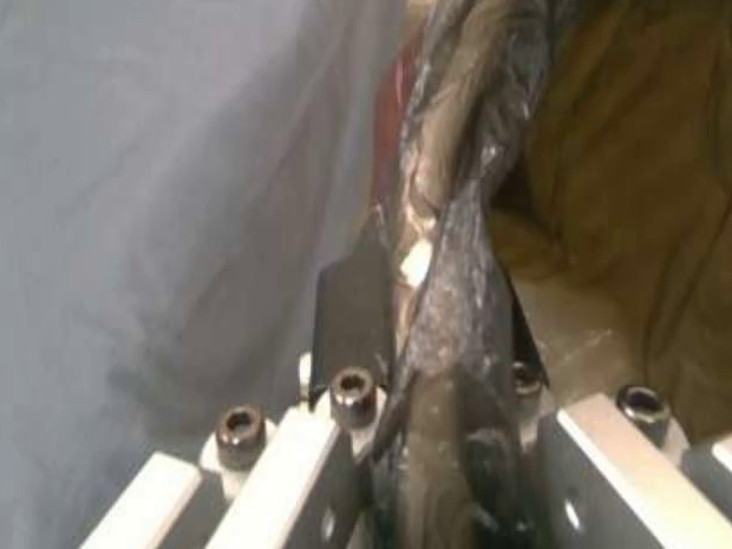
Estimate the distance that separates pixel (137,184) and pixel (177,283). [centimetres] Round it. 6cm.
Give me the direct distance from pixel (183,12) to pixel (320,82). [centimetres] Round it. 12cm.
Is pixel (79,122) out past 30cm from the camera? Yep.
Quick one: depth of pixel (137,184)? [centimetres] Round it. 35cm.
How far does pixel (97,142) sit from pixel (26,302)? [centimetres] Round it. 10cm.
